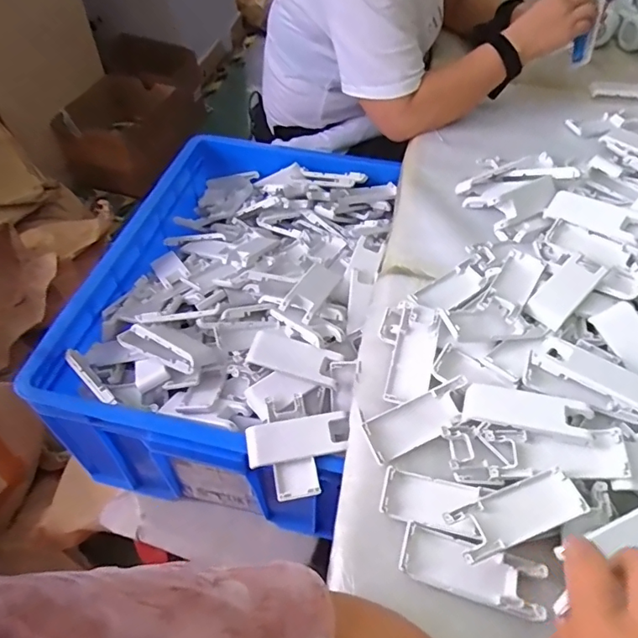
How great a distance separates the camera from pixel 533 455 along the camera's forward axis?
16.26 inches

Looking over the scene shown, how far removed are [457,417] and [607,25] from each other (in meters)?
0.913

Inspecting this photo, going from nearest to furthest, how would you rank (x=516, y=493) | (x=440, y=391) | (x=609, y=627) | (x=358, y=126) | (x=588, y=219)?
1. (x=609, y=627)
2. (x=516, y=493)
3. (x=440, y=391)
4. (x=588, y=219)
5. (x=358, y=126)

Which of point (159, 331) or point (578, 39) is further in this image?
point (578, 39)

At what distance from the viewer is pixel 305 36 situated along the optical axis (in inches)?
31.83

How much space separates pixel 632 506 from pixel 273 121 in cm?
84.4

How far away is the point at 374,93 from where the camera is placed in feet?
2.390

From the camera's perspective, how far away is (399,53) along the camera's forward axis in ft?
2.277

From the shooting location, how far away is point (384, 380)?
1.547 feet

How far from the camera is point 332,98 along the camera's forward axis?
2.848ft

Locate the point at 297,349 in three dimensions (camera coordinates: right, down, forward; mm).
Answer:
(-23, 32, 531)

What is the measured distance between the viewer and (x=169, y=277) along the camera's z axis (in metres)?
0.666

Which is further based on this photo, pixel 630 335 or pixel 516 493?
pixel 630 335

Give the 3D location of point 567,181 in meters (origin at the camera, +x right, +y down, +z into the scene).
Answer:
(0.298, -0.165, 0.603)

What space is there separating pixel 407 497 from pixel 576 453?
0.467 feet

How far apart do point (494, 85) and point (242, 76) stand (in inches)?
65.76

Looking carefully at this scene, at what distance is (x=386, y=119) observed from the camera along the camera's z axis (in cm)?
76.4

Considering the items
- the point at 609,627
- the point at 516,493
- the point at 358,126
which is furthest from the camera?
the point at 358,126

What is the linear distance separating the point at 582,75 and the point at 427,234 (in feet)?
1.613

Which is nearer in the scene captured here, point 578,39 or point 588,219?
point 588,219

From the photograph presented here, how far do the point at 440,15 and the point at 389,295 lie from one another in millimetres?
604

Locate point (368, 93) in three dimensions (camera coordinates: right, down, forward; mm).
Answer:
(73, -328, 731)

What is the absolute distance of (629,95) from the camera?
0.820 meters
